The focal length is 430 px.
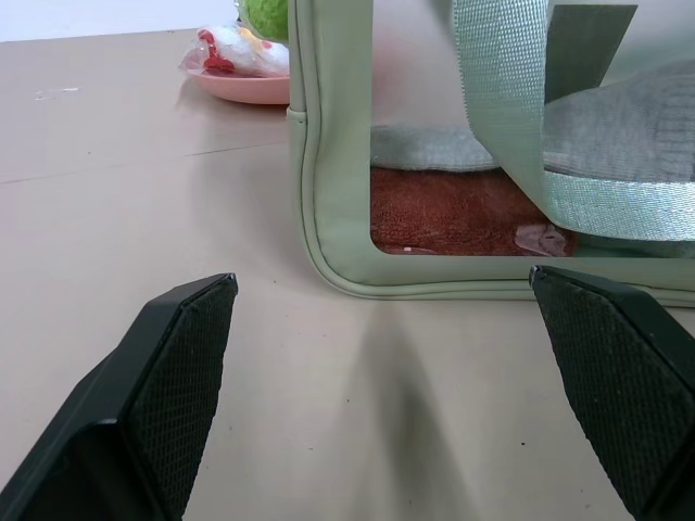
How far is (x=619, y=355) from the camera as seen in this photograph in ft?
0.229

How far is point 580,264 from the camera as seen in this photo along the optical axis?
168mm

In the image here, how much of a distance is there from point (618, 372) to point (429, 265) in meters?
0.105

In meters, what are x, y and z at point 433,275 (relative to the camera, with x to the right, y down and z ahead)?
(0.035, 0.005, 0.176)

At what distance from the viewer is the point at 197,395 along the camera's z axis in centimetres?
7.5

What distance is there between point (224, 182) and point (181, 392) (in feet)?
0.712

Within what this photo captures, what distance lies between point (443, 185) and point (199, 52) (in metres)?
0.268

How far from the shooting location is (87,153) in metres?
0.302

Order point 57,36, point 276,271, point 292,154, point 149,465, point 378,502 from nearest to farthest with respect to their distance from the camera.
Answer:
point 149,465 < point 378,502 < point 292,154 < point 276,271 < point 57,36

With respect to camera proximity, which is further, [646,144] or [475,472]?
[646,144]

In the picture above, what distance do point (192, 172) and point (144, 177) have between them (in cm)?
3.0

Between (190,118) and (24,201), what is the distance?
5.98 inches

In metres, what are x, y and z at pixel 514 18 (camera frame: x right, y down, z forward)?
(0.047, -0.069, 0.121)

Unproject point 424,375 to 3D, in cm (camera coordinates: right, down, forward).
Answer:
(2.7, 4.1, 15.4)

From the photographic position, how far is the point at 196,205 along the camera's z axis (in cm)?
24.6

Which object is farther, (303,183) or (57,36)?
(57,36)

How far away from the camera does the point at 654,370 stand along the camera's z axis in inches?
2.45

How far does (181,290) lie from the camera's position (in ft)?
0.283

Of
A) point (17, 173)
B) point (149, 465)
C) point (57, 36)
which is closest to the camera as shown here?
point (149, 465)

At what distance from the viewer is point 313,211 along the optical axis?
0.166 m

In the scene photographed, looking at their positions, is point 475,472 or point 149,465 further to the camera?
point 475,472

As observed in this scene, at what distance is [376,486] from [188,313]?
0.270ft

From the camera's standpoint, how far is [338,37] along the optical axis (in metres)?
0.132
